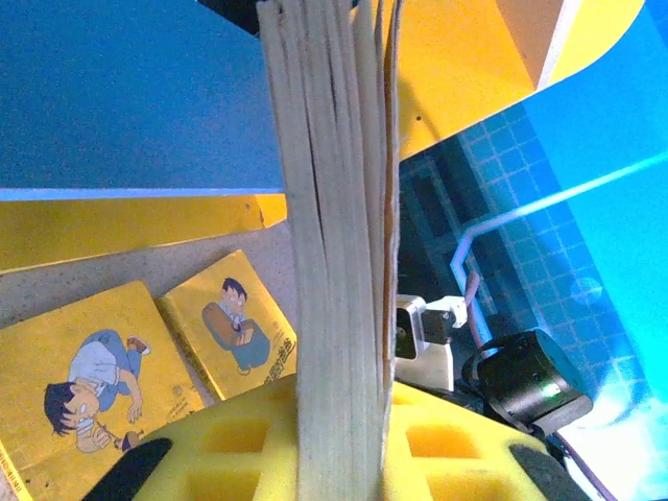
Input: Tell me the distance from the viewpoint to the surface at (415, 316). Give it in cm. Round it. Leave out the unit.
Output: 28
Input: Could you estimate how far the surface at (139, 118) is from the camera? Give it in cm. Round it. Leave out the unit.
Output: 27
Input: Would you say the surface at (431, 42) or the surface at (628, 120) is farther from the camera?
Output: surface at (628, 120)
Input: Tell me the distance between the camera and the surface at (41, 373). Give it in cm. Round it. Leave out the unit.
Output: 28
Input: how far away is the surface at (76, 283) from the camera in this shot
Give it in cm. Round it. Leave out the unit.
Output: 34
Input: the depth at the surface at (138, 405)? Give it in cm. Round it. Leave out the unit.
Output: 33
